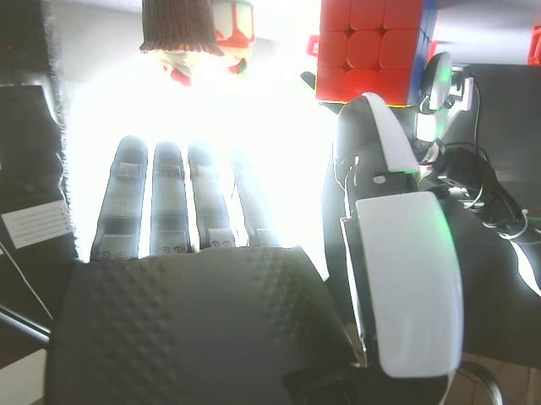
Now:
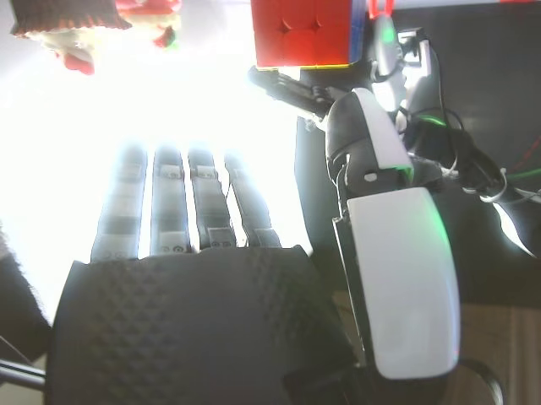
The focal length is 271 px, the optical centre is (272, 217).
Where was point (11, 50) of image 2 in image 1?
[110, 60]
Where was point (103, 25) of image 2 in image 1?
[208, 52]
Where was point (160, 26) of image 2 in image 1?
[237, 57]
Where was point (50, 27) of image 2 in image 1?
[171, 48]
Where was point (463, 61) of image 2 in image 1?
[494, 114]
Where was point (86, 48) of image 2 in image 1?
[189, 66]
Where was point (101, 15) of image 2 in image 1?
[207, 44]
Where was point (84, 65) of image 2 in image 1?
[184, 78]
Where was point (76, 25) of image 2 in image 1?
[191, 49]
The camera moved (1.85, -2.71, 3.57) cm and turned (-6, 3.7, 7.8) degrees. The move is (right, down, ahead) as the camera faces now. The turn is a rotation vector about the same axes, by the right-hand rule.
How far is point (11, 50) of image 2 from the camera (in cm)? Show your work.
Match in image 1: (110, 60)
Lens distortion: too large to triangulate
Depth by eye ≈ 26.1 cm
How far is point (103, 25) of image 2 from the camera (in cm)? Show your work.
Match in image 1: (208, 52)
Lens distortion: too large to triangulate
Depth by eye ≈ 14.6 cm
